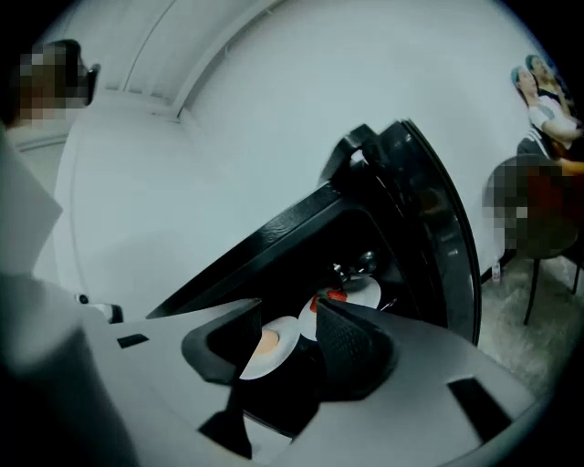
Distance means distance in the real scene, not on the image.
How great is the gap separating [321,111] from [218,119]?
2.503 feet

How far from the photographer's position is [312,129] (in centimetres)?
61.3

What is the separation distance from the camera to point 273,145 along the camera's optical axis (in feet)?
2.35

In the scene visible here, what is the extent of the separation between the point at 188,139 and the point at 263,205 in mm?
992

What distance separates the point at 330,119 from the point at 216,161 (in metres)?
0.81

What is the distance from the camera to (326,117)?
566mm

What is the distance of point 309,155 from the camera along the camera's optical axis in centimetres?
66.7

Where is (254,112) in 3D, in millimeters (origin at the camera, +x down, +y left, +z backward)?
(-758, 244, -681)

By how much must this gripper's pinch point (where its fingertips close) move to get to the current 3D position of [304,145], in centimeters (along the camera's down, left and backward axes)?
(-52.2, -6.7, -55.2)

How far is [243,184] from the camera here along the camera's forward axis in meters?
0.84

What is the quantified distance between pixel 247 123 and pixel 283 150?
1.083 feet

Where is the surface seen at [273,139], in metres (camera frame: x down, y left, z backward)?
(-0.547, 0.115, -0.702)

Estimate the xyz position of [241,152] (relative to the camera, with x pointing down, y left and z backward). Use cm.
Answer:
(-52.9, 33.8, -79.5)

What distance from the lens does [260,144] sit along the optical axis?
73.8 centimetres

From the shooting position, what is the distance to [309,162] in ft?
2.23

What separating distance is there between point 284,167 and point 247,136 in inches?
13.39

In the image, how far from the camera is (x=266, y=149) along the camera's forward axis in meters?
0.73

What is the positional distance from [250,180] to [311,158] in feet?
1.33

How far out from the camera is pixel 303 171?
0.71 meters
